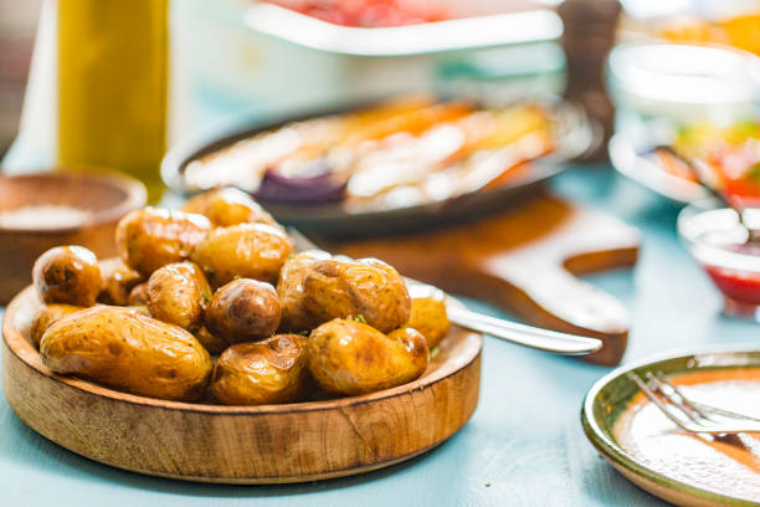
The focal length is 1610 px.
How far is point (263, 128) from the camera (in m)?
1.112
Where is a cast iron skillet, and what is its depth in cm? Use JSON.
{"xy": [396, 216], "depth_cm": 92.8}
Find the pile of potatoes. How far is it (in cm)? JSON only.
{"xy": [229, 312], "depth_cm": 67.6}
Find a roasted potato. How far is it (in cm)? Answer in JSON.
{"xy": [128, 353], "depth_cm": 66.5}
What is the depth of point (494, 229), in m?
0.976
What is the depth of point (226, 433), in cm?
65.6
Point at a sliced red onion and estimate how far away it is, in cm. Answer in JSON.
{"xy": [302, 187], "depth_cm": 94.1}
